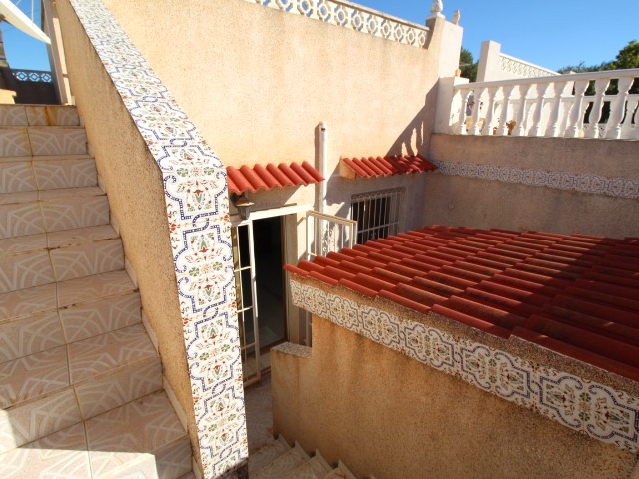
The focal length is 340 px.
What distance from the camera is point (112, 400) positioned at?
219cm

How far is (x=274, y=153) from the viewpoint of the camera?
5008 millimetres

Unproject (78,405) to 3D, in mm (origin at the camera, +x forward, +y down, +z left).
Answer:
(2081, 1008, 1461)

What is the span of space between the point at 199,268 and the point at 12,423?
4.81 ft

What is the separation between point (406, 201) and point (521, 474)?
5.59 metres

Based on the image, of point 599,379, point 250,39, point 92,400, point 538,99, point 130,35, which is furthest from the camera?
point 538,99

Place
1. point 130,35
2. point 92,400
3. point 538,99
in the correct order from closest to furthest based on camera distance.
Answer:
1. point 92,400
2. point 130,35
3. point 538,99

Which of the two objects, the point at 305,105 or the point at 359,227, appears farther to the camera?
the point at 359,227

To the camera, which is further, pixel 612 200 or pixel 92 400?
pixel 612 200

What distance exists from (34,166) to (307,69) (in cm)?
359

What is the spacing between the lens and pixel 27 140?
132 inches

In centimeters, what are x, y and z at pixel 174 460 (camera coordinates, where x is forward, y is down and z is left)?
(199, 129, 84)

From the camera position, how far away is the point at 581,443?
159cm

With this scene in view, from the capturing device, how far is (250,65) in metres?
4.48

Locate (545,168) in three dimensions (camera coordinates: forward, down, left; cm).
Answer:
(542, -115, -364)

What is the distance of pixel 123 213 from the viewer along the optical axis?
2439 millimetres

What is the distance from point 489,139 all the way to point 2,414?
6.90m

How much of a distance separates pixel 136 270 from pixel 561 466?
283 centimetres

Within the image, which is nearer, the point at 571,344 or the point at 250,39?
the point at 571,344

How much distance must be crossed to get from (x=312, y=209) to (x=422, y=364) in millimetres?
3683

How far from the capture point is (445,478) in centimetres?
231

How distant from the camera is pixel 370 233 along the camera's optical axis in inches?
268

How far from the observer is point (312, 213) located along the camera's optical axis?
5.39 metres
